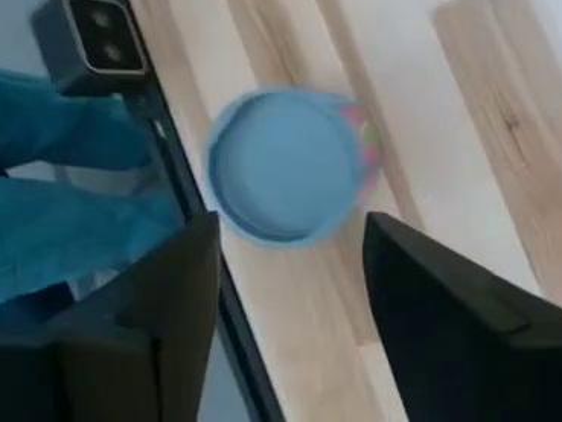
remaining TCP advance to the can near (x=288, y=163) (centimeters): 9.1
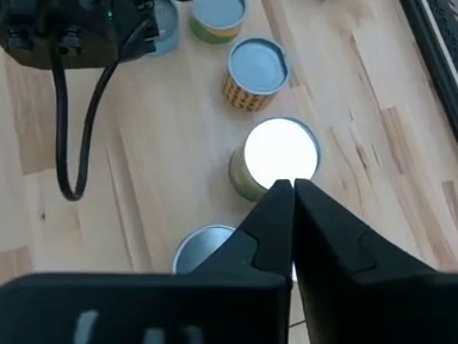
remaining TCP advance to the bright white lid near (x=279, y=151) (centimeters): 21.0
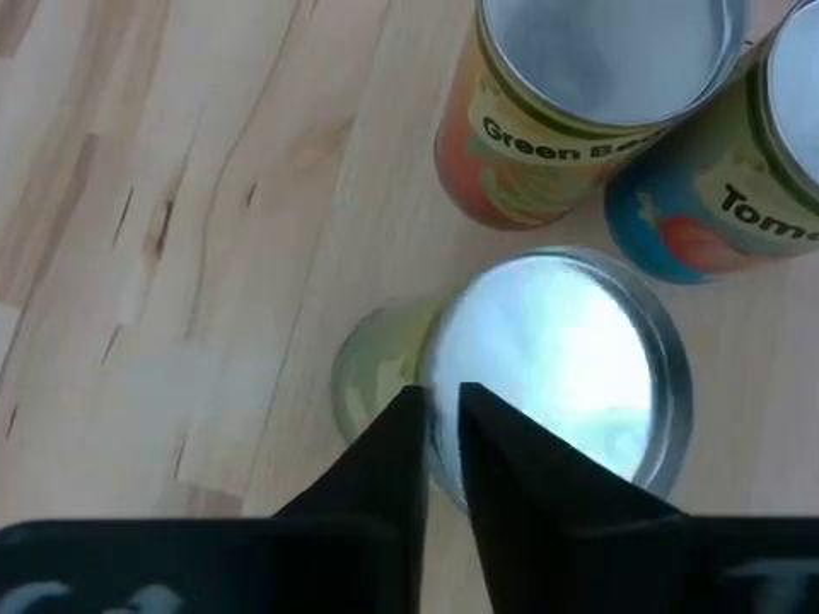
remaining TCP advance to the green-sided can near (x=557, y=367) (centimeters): 1.0
